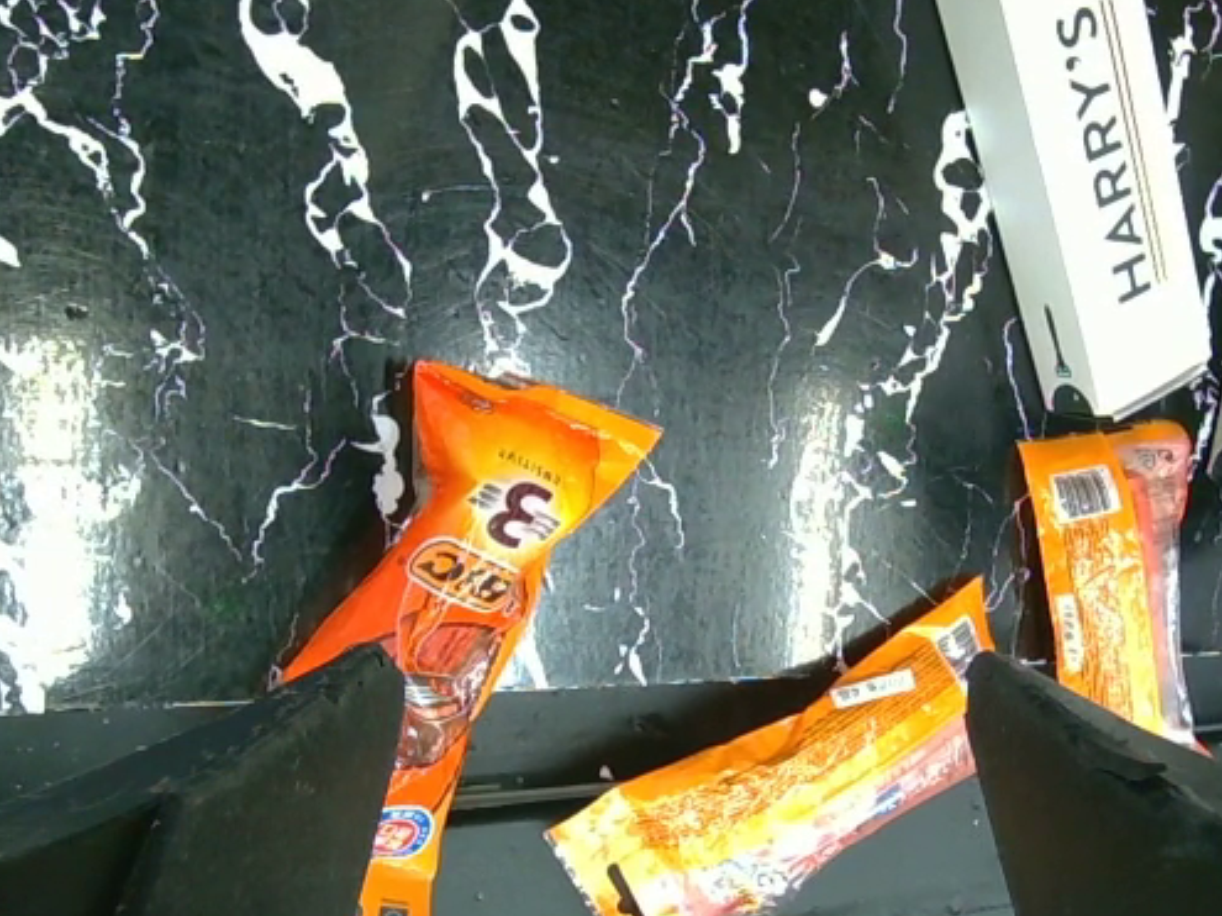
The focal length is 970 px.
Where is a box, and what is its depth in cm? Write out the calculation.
Location: (1047, 20)
Edge pixels: (988, 189), (1174, 150)
Span in the image = √((1174 − 988)² + (189 − 150)²) = 190 px
Real span ≈ 6.3 cm
Depth = focal length × real span / span in the image = 970 × 6.3 / 190 = 32.2 cm
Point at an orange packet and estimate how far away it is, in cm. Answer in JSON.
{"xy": [519, 458], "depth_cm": 26.0}
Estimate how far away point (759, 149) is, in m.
0.308
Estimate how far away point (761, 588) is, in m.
0.336
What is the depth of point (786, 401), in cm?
32.7
